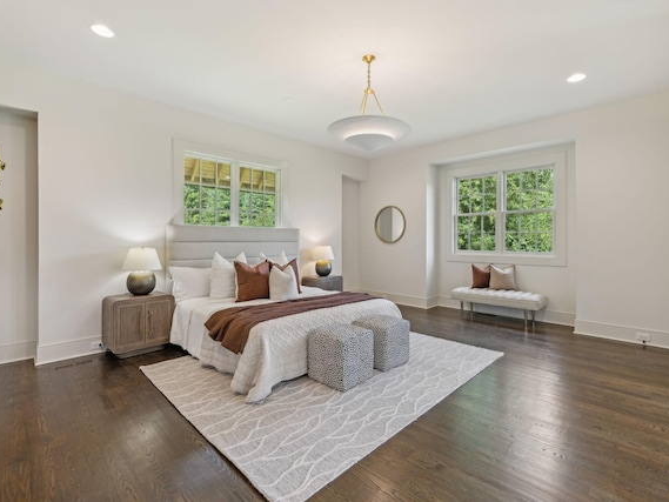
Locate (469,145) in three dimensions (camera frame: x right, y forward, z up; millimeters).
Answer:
(2232, 5433, 1744)

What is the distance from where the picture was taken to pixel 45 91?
343 cm

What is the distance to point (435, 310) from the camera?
5860 millimetres

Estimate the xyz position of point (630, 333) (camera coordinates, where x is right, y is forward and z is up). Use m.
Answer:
(3.65, 4.01, -1.01)

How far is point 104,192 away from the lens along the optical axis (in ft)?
12.4

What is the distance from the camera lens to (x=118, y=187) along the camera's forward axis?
12.7 ft

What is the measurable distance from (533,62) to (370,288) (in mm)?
4818

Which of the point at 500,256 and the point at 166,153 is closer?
the point at 166,153

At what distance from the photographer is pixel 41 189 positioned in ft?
11.2

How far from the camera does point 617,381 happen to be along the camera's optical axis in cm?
289

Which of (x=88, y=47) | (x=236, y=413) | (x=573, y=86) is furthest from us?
(x=573, y=86)

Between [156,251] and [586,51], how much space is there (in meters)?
4.91

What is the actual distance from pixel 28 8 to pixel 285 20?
1.86 meters

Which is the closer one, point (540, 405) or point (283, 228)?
point (540, 405)

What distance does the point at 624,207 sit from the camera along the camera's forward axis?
4.05 meters

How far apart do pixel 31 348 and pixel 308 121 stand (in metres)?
4.18

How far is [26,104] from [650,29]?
560cm

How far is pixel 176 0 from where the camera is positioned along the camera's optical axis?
2385 millimetres

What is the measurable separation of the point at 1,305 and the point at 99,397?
179cm

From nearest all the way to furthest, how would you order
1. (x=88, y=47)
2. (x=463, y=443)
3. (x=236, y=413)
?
(x=463, y=443)
(x=236, y=413)
(x=88, y=47)

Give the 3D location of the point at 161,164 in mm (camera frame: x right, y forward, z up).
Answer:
(-2139, 4193, 1079)

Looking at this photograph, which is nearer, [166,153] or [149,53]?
[149,53]

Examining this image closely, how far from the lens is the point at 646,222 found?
12.8 feet
